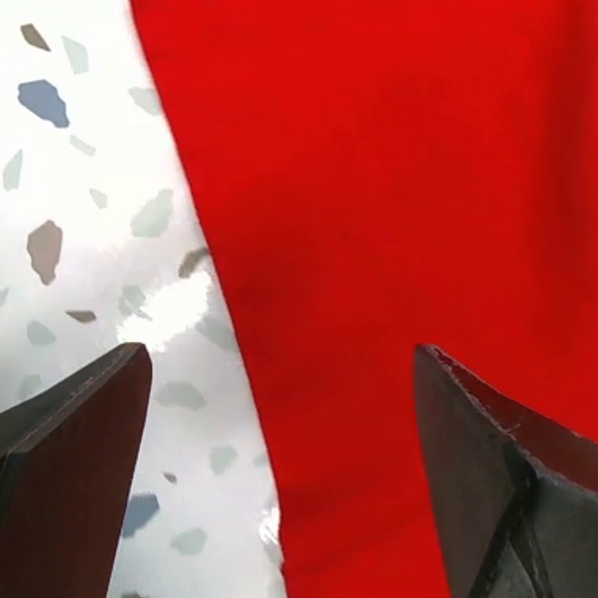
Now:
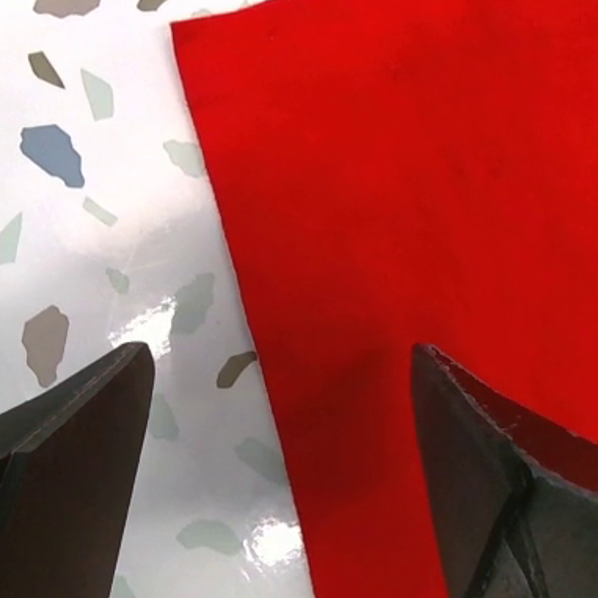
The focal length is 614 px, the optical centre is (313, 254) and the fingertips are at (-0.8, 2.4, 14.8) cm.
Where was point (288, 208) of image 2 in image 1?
[227, 136]
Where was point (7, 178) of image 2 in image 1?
[9, 122]
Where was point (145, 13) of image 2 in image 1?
out of view
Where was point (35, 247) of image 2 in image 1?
[33, 175]
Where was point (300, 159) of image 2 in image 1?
[234, 97]
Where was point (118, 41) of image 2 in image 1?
[89, 12]
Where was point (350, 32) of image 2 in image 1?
out of view
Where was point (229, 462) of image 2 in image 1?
[191, 336]
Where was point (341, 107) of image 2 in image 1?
[264, 55]
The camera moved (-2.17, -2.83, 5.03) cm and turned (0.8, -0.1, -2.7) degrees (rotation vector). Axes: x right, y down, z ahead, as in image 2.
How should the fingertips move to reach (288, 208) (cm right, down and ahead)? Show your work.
In image 1: (227, 136)
Lens distortion: small
With the camera's turn undone = (227, 136) rotated by (-0.8, 0.1, 2.7) degrees = (234, 141)
Shift in y = 141 − 208 = -67 px
Pixels from centre = 141 − 254 = -113 px
Depth = (focal length × move down − pixels from centre × move ahead) / shift = (614 × (-2.83) − (-113) × 5.03) / (-67) = (-1737.62 − (-568.39)) / (-67) = -1169.23 / (-67) = 17.5 cm
Right of the camera = (x − centre x) × depth / focal length = (288 − 313) × 17.5 / 614 = -0.7 cm
Down from the camera = (y − centre y) × depth / focal length = (208 − 254) × 17.5 / 614 = -1.3 cm
Offset = (right, down, depth) − fingertips = (-0.7, -1.3, 17.5) − (-0.8, 2.4, 14.8) = (0.1, -3.7, 2.7) cm
Between the fingers? no
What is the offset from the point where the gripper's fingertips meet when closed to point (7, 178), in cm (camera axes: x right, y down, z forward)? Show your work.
In image 1: (9, 122)
Lens distortion: small
With the camera's turn undone = (9, 122) rotated by (-0.8, 0.1, 2.7) degrees = (18, 117)
Shift in y = 117 − 178 = -61 px
Pixels from centre = 117 − 254 = -137 px
Depth = (focal length × move down − pixels from centre × move ahead) / shift = (614 × (-2.83) − (-137) × 5.03) / (-61) = (-1737.62 − (-689.11)) / (-61) = -1048.51 / (-61) = 17.2 cm
Right of the camera = (x − centre x) × depth / focal length = (7 − 313) × 17.2 / 614 = -8.6 cm
Down from the camera = (y − centre y) × depth / focal length = (178 − 254) × 17.2 / 614 = -2.1 cm
Offset = (right, down, depth) − fingertips = (-8.6, -2.1, 17.2) − (-0.8, 2.4, 14.8) = (-7.8, -4.5, 2.4) cm
Between the fingers? no
